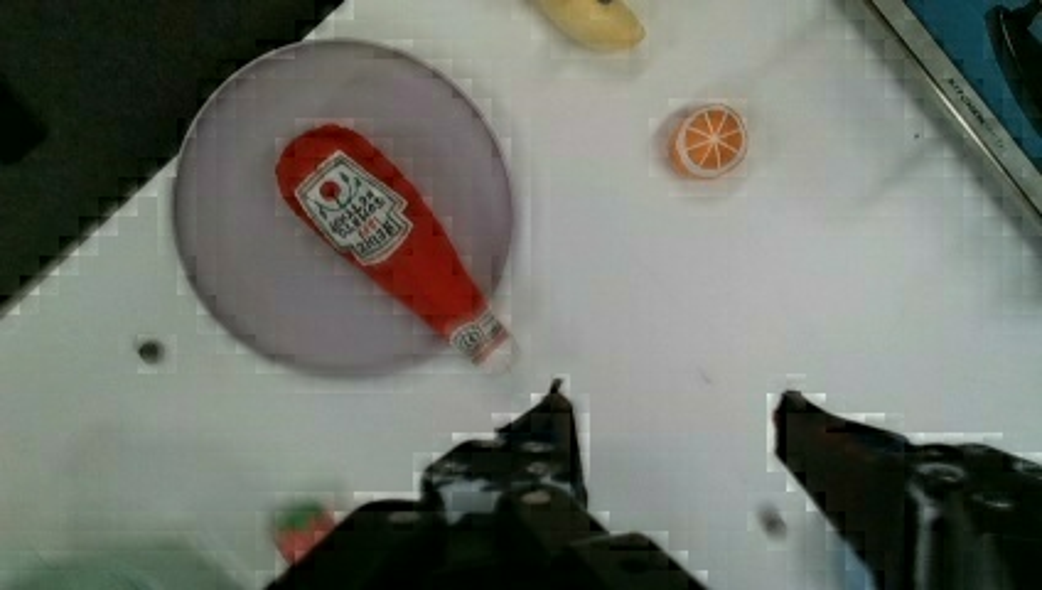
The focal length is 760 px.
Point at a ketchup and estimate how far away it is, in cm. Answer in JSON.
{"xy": [394, 242], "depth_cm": 50.6}
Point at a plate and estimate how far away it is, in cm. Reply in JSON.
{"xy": [239, 296], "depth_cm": 55.0}
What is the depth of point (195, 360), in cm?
55.1
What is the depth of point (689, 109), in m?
0.565
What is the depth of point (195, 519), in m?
0.551
